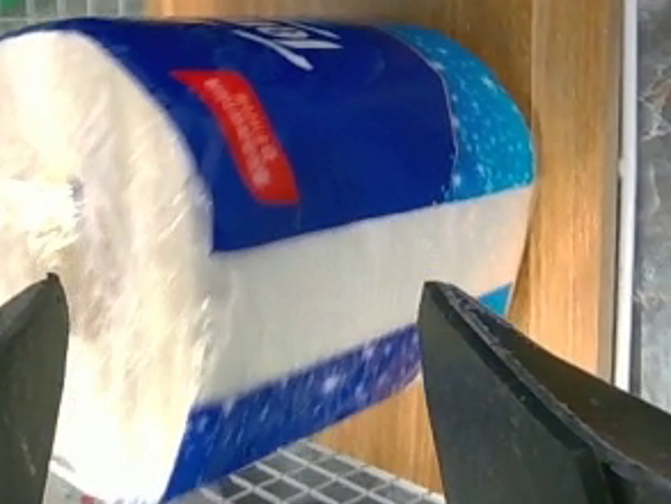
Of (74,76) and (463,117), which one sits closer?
(74,76)

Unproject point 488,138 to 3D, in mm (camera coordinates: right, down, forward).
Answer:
(37, -28, 223)

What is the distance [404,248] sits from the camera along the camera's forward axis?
20.2cm

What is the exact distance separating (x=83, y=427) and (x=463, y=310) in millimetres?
106

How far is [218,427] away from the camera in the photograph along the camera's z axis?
0.581ft

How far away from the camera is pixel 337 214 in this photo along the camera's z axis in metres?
0.18

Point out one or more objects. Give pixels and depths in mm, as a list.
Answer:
- blue-wrapped roll [305, 177]: 179 mm

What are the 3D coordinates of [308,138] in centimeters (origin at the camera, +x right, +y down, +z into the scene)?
(-0.6, -2.3, 18.2)

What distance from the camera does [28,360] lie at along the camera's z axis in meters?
0.12

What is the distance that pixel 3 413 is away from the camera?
0.364 feet

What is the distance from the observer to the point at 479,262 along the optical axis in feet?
0.74

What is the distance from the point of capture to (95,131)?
0.18 metres

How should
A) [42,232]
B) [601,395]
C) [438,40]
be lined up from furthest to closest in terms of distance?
[438,40]
[42,232]
[601,395]

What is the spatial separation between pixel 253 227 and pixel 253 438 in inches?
1.84

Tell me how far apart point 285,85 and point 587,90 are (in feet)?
0.28

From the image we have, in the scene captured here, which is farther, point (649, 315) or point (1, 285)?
point (649, 315)

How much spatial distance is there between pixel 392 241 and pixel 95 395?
0.07m

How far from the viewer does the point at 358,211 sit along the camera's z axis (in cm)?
18.9
